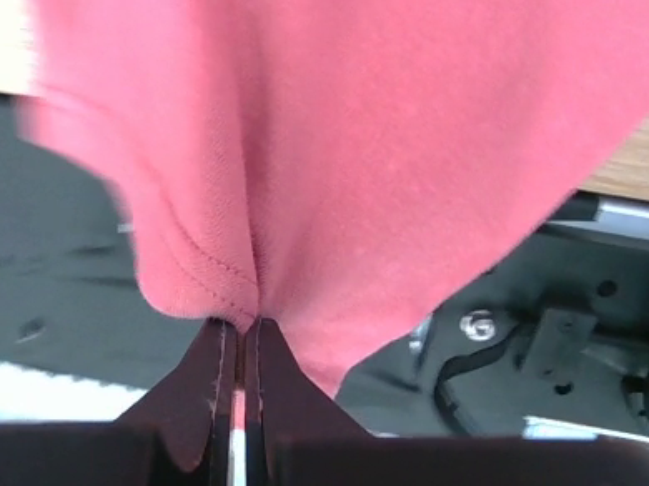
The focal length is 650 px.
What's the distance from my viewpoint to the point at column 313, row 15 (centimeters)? 18.3 cm
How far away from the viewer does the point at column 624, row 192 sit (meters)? 0.219 m
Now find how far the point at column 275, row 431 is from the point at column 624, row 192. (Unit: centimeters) 17.5 cm
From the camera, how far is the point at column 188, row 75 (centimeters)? 17.7 cm
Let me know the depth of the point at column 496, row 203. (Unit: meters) 0.205 m
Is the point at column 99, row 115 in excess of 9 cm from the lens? yes
